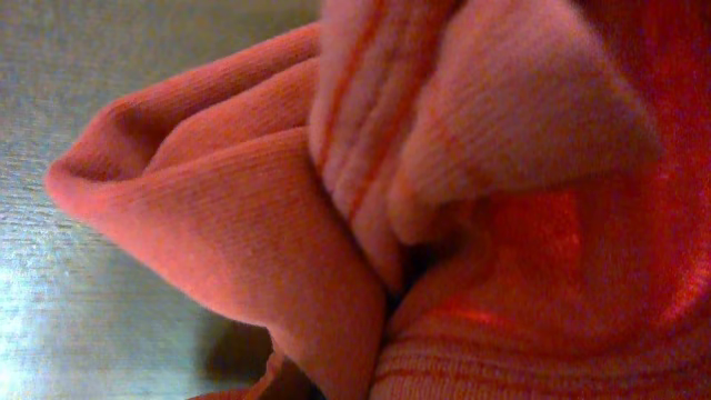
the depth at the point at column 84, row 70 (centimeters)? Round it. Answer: Approximately 9 centimeters.
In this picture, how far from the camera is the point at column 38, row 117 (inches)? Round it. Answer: Somewhere near 4 inches.
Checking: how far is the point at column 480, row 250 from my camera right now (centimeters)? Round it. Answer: Roughly 7 centimeters.
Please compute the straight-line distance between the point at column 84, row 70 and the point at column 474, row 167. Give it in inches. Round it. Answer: About 4 inches, straight-line.
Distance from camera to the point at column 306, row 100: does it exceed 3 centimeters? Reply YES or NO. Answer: YES
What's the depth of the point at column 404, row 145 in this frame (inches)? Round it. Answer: Roughly 3 inches from the viewpoint.
